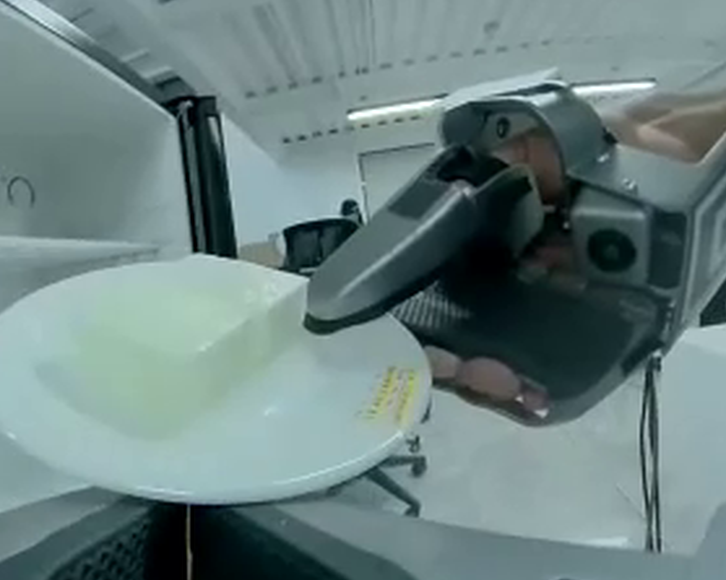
In this image, the depth of the point at column 383, row 274 is roughly 14.9 cm.
In this image, the depth of the point at column 264, row 1 is roughly 263.7 cm.
In this image, the depth of the point at column 477, row 162 is roughly 17.6 cm.
In this image, the depth of the point at column 331, row 40 is roughly 381.2 cm.
In this image, the depth of the point at column 160, row 209 is roughly 47.2 cm.
In this image, the depth of the point at column 456, row 139 is roughly 18.5 cm.
